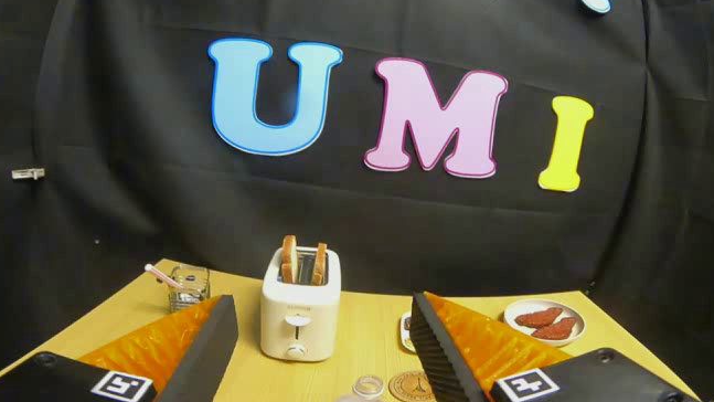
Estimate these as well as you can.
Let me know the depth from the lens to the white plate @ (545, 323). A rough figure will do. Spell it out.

Sixty-eight centimetres

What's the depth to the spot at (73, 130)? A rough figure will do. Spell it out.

Seventy-two centimetres

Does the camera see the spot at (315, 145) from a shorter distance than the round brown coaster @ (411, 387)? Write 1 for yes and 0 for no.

0

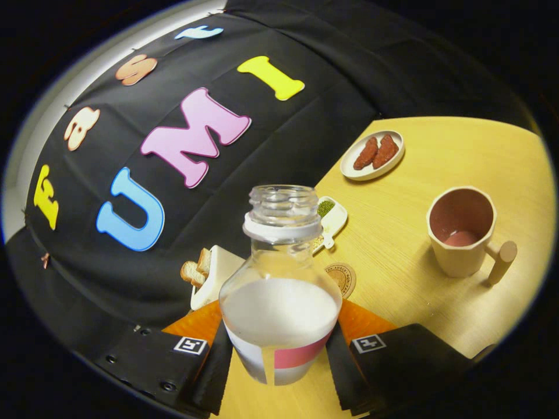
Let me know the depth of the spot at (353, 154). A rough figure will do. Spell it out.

Fifty-six centimetres

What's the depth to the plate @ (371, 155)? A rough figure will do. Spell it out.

Forty-seven centimetres

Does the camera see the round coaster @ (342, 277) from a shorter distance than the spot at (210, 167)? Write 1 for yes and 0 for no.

1

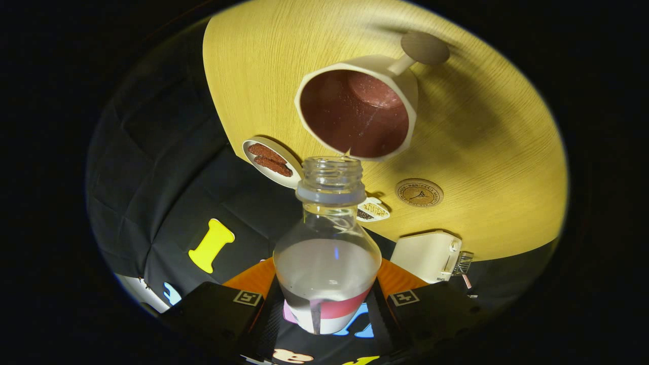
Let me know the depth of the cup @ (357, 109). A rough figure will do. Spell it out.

Fifteen centimetres

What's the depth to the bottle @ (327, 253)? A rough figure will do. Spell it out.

Eight centimetres

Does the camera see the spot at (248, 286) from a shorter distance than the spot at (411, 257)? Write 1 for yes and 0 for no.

1

